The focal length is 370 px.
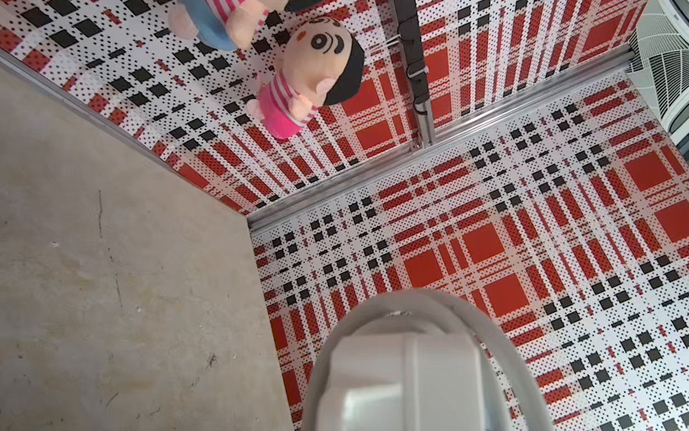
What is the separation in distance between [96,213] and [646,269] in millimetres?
911

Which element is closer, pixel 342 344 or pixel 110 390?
pixel 342 344

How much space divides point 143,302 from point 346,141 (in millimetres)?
473

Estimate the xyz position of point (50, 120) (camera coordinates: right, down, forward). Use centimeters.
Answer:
(-33.7, -10.0, 50.1)

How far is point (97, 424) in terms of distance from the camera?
38.6 centimetres

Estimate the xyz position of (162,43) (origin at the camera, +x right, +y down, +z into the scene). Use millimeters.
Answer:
(-239, -215, 562)

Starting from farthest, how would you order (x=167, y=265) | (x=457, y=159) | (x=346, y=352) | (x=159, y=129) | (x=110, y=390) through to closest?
(x=457, y=159)
(x=159, y=129)
(x=167, y=265)
(x=110, y=390)
(x=346, y=352)

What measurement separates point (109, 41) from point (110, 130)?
111 millimetres

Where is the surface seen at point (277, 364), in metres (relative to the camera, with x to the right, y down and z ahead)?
(-0.125, 0.277, 0.741)

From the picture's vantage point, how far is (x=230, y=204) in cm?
87.6

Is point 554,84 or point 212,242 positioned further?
point 554,84

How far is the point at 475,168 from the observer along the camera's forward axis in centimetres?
83.3

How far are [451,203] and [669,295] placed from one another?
18.20 inches

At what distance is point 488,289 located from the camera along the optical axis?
734 millimetres

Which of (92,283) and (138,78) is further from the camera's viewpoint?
(138,78)

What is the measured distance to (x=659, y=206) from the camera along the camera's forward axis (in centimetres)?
67.4

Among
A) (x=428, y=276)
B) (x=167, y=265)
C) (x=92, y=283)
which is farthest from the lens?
(x=428, y=276)

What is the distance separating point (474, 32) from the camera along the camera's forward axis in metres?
0.637

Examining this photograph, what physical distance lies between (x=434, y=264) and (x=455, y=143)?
27.6cm

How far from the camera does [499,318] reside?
0.708 metres

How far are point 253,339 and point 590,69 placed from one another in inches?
35.29

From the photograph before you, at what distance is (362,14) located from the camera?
57.3 centimetres

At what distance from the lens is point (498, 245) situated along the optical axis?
2.485 ft
